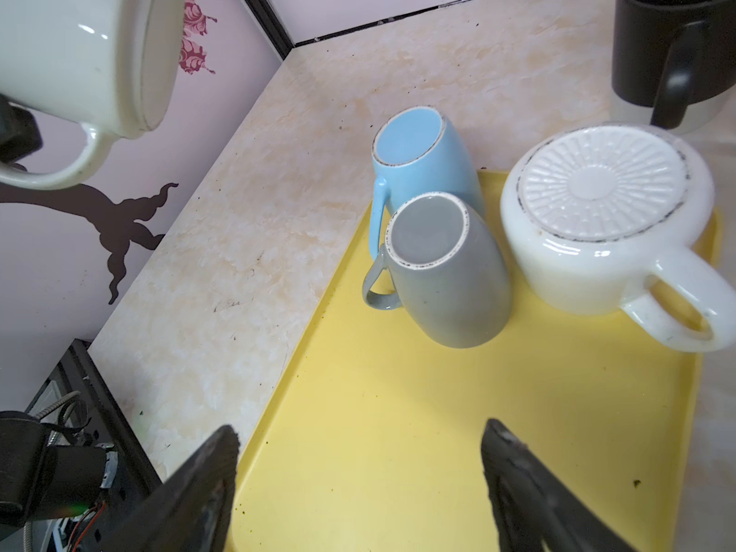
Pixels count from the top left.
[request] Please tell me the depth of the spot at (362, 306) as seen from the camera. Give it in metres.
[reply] About 0.307 m
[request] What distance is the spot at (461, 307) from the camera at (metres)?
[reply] About 0.196 m
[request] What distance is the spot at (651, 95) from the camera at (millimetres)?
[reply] About 224 mm
